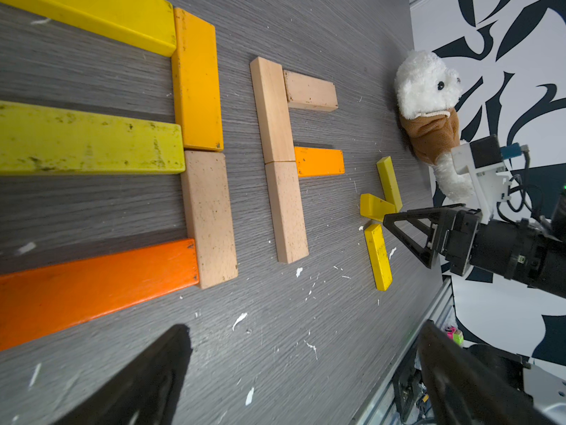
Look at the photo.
Between the spot at pixel [330, 355] and the spot at pixel [241, 380], the one that lies farther from the camera is the spot at pixel [330, 355].
Going straight from the spot at pixel [399, 123] to the spot at pixel [237, 86] covers 39.7 cm.
Between the spot at pixel [241, 380] and the spot at pixel [180, 314], the distance is 7.7 cm.
The distance between the lens and the spot at pixel [363, 221] is 34.9 cm.
The estimated depth of the spot at pixel [180, 314] from the camera is 17.0 cm.
Measured from the camera, the closer of the spot at pixel [275, 132] and the spot at pixel [399, 123] is the spot at pixel [275, 132].
